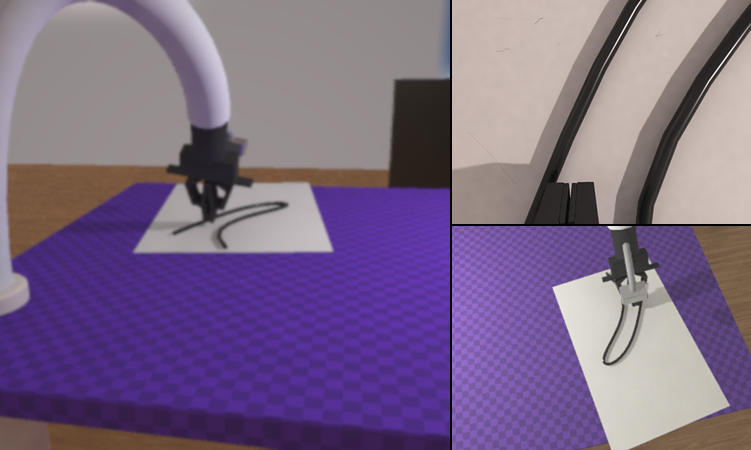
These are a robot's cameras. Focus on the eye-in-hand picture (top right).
How far into the scene is the surface at (632, 124), counting from the camera, in centimeters? Leave out the unit.

11.1

Range to the surface at (603, 209), in centimeters? Leave out the unit.

11.1

What's the camera depth reading for the surface at (692, 15), in centimeters? Leave out the unit.

11.0

What distance is there between the surface at (557, 175) and the surface at (732, 51), in centimeters? Leave out the unit.

9.0

Does the surface at (557, 175) fall at a range of less than 5 centimeters from the camera? (Y/N)

N

